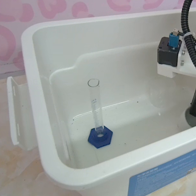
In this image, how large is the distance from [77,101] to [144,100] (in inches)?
5.24

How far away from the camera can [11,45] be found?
1.748 feet

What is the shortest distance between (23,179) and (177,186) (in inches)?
9.35

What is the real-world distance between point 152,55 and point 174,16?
0.077m

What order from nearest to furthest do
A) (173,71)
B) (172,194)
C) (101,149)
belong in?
1. (173,71)
2. (172,194)
3. (101,149)

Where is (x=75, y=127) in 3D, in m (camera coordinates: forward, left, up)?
(0.428, 0.036, -0.051)

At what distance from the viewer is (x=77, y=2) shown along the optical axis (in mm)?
501

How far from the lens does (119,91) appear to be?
17.20 inches

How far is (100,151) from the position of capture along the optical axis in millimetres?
388

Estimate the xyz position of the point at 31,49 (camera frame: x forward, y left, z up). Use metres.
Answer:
(0.297, 0.072, 0.054)

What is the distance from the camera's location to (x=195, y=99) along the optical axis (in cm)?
32.3

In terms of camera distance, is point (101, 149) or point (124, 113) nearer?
point (101, 149)

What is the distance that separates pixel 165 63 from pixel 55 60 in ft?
0.547

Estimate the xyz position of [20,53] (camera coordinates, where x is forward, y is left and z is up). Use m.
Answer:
(0.548, 0.155, 0.090)

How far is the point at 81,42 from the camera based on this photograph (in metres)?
0.357

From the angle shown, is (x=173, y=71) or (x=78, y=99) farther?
(x=78, y=99)

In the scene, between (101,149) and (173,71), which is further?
(101,149)

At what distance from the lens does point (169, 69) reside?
30.2 centimetres

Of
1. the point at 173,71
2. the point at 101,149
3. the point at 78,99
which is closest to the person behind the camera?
the point at 173,71

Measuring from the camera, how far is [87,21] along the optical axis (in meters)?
0.341

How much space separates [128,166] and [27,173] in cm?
24.3

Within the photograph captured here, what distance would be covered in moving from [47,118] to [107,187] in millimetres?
89

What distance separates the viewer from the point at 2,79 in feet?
1.739
